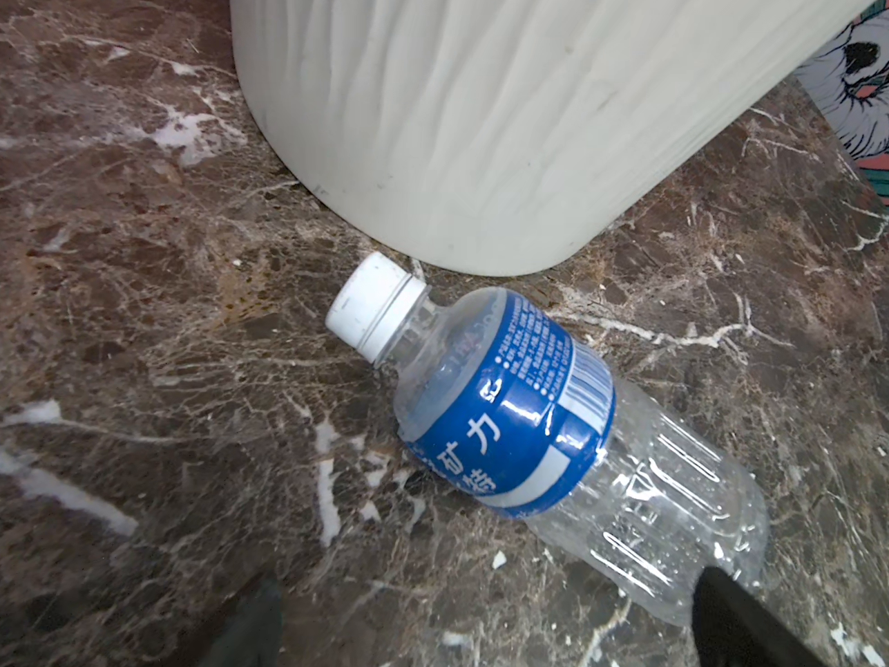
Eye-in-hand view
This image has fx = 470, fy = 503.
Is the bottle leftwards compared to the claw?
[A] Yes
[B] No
[B] No
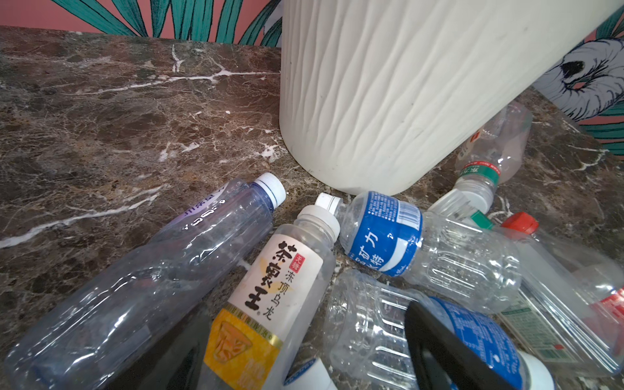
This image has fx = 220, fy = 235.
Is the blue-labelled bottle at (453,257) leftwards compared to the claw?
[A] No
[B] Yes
[A] No
